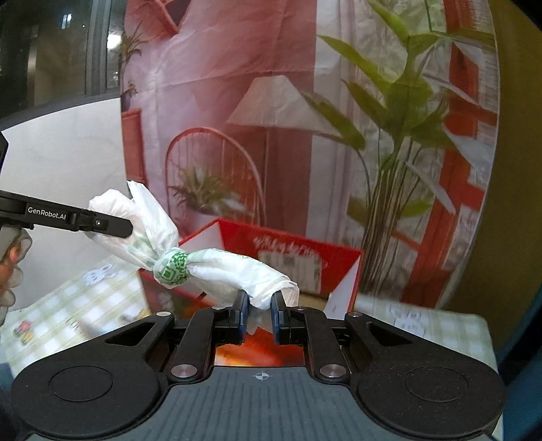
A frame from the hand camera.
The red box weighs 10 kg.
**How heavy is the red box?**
10 kg

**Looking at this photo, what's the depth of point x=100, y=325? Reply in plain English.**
Point x=100, y=325 sits 401 millimeters from the camera.

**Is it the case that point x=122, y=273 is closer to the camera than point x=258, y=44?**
No.

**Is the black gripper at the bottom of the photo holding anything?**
No, its jaws look empty, with the white cloth just beyond them.

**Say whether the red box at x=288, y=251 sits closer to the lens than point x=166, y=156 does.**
Yes.

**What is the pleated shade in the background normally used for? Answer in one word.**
Lighting

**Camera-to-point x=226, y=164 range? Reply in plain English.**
Along the camera's viewing axis, point x=226, y=164 is 648 millimeters out.

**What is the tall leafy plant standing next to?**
The tall leafy plant is next to the red box.

